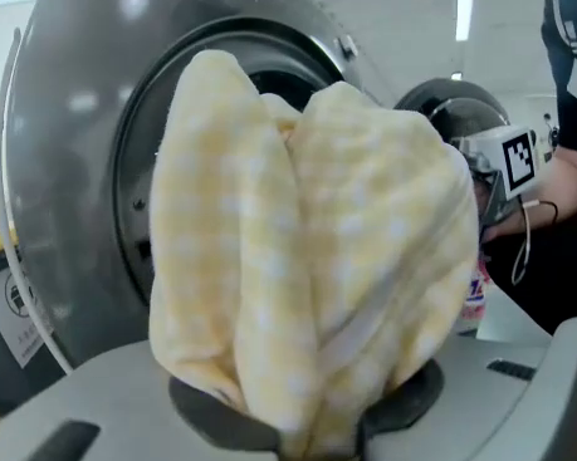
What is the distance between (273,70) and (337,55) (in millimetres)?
191

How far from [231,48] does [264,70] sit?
48 mm

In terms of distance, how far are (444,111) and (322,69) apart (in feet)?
1.052

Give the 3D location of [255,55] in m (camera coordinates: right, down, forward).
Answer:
(-0.038, -0.192, 0.160)

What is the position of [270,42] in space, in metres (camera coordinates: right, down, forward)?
(-0.024, -0.228, 0.168)

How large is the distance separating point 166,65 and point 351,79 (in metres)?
0.369

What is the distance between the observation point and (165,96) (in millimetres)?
111

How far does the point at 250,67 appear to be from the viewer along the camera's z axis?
160mm

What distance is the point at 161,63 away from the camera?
0.092 meters

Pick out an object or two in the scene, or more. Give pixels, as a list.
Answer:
- yellow cloth [303, 271]

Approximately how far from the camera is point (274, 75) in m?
0.195

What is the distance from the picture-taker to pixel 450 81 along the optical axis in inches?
11.60

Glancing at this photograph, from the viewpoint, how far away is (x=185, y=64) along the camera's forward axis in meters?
0.120

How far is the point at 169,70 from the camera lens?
0.335 feet

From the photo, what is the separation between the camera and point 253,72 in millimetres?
165
